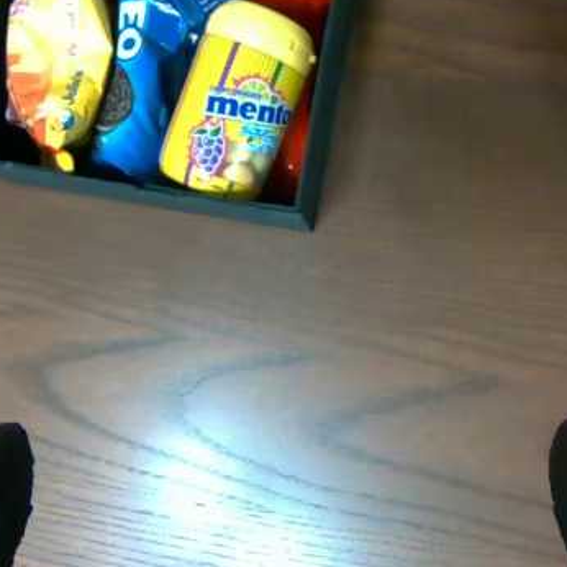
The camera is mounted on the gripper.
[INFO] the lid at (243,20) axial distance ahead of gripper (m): 0.20
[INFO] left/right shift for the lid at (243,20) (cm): 2 left
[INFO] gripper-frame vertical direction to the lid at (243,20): up
